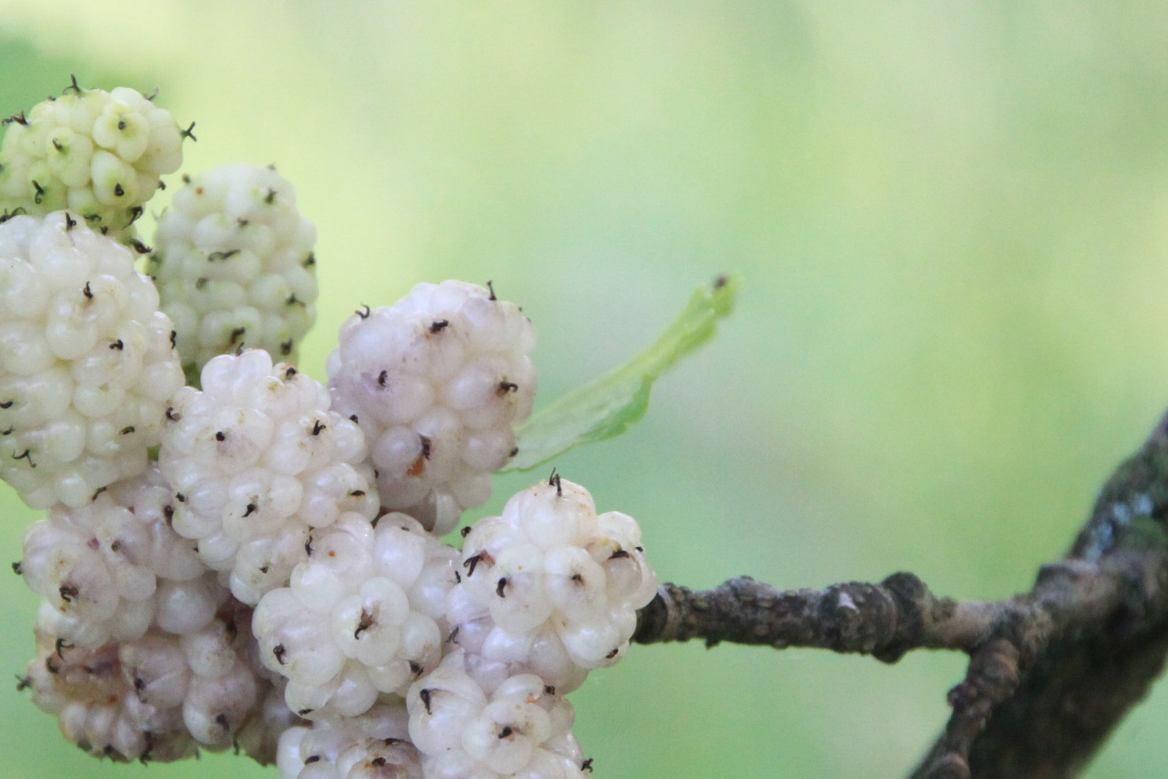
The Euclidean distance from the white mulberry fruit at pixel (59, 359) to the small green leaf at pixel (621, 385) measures 42 mm.
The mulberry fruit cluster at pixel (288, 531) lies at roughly 135 mm from the camera.
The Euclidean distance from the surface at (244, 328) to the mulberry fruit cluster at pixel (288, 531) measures 19 mm.
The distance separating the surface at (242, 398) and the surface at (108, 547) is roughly 14 mm.
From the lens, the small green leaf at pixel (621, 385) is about 153 mm away.
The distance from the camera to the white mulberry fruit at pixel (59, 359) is 135 mm.
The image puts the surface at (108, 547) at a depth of 138 mm.
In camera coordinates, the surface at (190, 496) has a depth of 135 mm.
